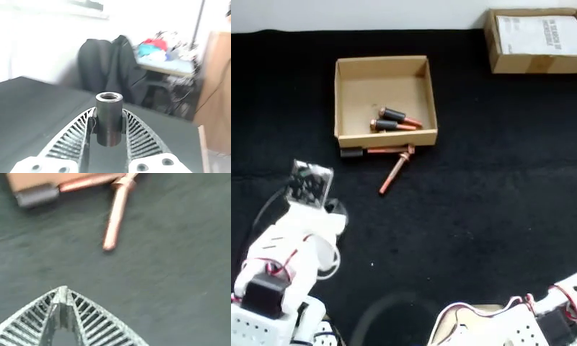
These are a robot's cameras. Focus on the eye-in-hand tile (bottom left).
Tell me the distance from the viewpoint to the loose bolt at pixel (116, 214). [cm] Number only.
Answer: 22
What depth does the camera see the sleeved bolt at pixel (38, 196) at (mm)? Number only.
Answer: 217
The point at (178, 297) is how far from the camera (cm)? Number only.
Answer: 21
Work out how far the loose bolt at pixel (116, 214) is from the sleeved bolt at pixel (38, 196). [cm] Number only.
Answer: 7
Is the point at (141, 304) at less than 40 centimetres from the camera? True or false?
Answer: true
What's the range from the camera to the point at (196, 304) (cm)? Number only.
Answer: 21
